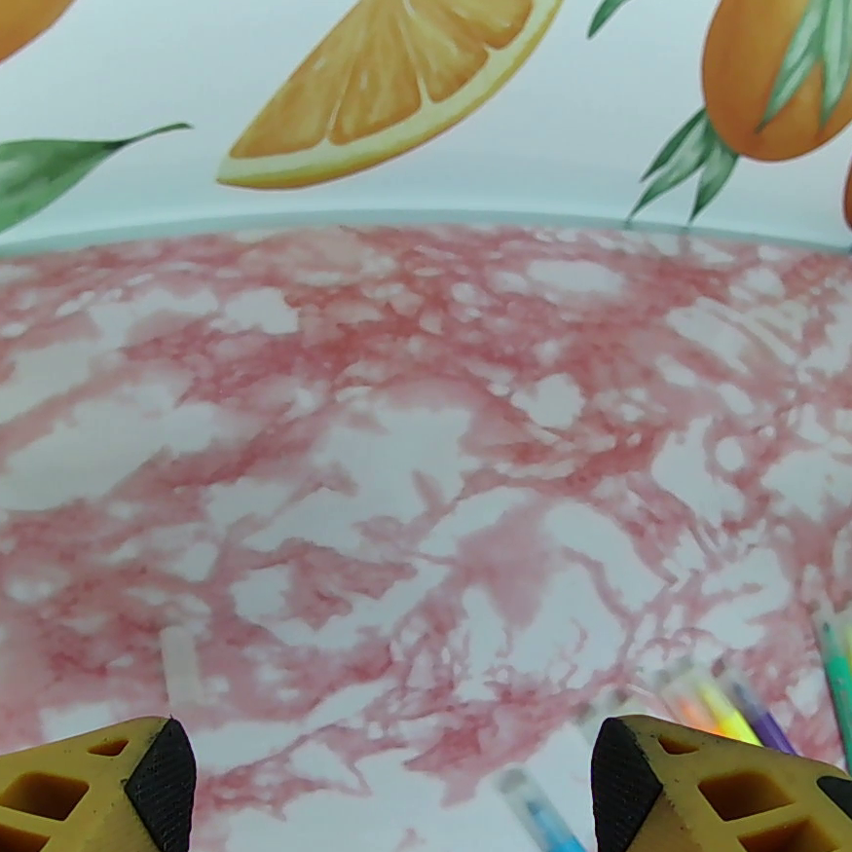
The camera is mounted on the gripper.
Q: If the blue pen at x=525, y=798 tows the purple pen at x=741, y=691 behind it, which way is the pair heading in the image, left or right?
A: left
Q: Does moving the blue pen at x=525, y=798 a short way to the right in the image take it farther from the purple pen at x=741, y=691?
A: no
